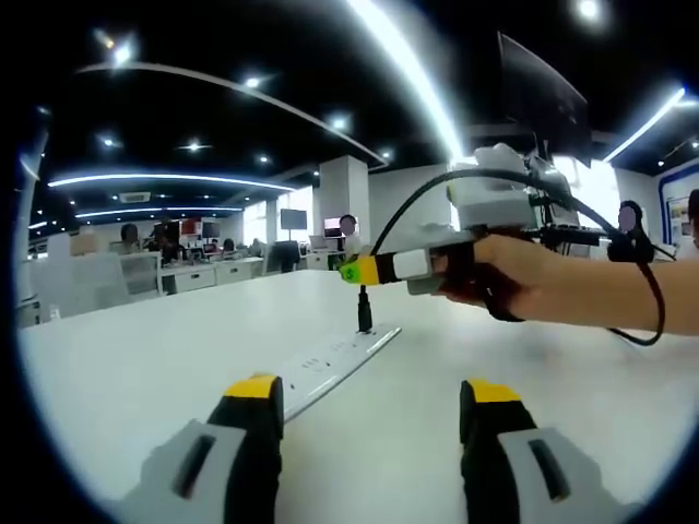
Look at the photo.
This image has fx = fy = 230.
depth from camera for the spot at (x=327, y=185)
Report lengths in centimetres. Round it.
~416 cm

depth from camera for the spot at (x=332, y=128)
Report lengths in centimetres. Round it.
~297 cm

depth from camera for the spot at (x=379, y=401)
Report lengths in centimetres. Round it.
~14 cm

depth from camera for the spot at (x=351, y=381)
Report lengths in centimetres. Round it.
~17 cm

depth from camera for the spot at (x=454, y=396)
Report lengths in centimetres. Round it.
~14 cm

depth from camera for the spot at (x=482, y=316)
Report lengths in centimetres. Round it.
~30 cm

